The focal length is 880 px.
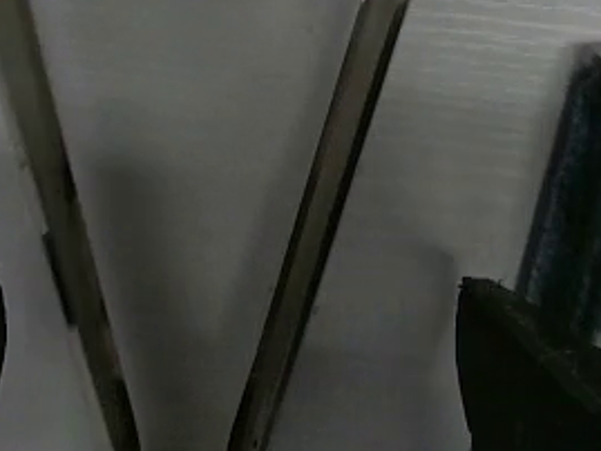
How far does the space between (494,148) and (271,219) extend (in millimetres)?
40

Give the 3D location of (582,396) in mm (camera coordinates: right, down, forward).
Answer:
(29, 18, 93)

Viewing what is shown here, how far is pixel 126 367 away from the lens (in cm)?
16.6

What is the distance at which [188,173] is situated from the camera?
0.150 meters

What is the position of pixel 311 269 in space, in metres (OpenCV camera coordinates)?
(0.002, 0.008, 0.157)

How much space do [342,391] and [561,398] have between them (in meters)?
0.075

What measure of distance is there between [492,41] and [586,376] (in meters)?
0.061

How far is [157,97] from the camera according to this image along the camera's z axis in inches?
5.65

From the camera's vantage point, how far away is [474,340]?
0.136 meters

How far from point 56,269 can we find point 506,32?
8.8 centimetres

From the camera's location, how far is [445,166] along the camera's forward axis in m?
0.149

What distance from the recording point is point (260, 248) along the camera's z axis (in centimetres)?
15.6

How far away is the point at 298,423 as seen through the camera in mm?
172

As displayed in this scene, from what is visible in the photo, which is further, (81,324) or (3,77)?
(81,324)

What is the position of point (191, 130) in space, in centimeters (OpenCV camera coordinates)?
(-1.8, -1.6, 14.6)

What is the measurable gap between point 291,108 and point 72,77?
1.43 inches

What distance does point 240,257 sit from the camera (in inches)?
6.17

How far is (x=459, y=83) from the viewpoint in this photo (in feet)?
0.469

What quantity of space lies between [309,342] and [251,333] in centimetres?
1.1

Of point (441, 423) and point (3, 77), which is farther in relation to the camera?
point (441, 423)
